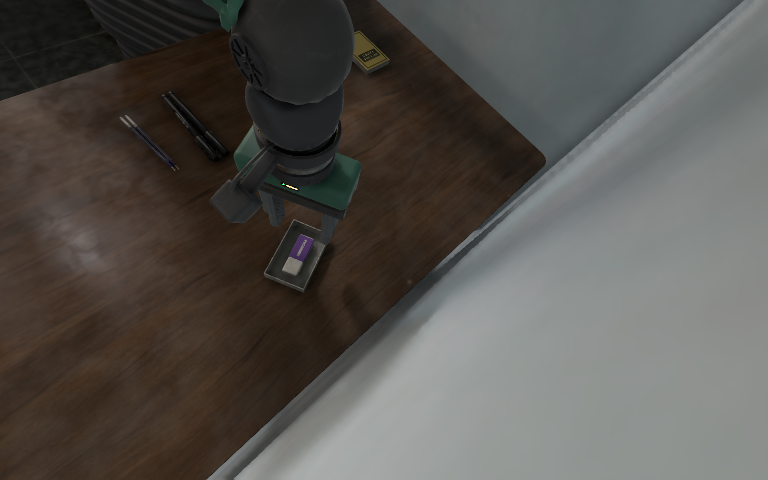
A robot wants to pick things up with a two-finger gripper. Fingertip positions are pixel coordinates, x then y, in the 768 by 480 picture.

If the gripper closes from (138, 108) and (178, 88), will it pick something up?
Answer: No

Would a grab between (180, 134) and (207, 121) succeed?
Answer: Yes

